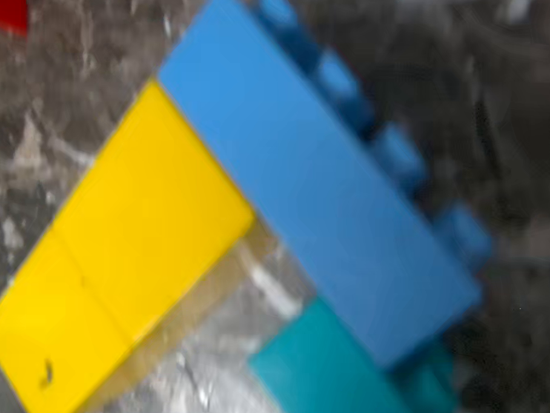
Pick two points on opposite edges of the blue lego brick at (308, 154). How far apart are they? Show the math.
Physical size: about 6.3 cm
Endpoints: (201, 12), (442, 330)
Size in the image = sqrt((442 - 201)^2 + (330 - 12)^2) = 399 px
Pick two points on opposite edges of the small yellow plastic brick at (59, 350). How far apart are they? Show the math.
Physical size: about 3.2 cm
Endpoints: (13, 282), (90, 395)
Size in the image = sqrt((90 - 13)^2 + (395 - 282)^2) = 137 px
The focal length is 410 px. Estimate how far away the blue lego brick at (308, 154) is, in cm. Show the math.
Distance = focal length * physical size / size in the image = 410 * 6.3 / 399 = 6.5 cm
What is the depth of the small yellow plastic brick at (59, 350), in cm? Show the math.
Distance = focal length * physical size / size in the image = 410 * 3.2 / 137 = 9.6 cm
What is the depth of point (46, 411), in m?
0.097
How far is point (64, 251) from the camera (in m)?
0.089
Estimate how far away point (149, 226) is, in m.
0.079
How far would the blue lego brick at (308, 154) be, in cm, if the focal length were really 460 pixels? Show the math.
Distance = focal length * physical size / size in the image = 460 * 6.3 / 399 = 7.3 cm
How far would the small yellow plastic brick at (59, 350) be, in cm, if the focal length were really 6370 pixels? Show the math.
Distance = focal length * physical size / size in the image = 6370 * 3.2 / 137 = 148.8 cm
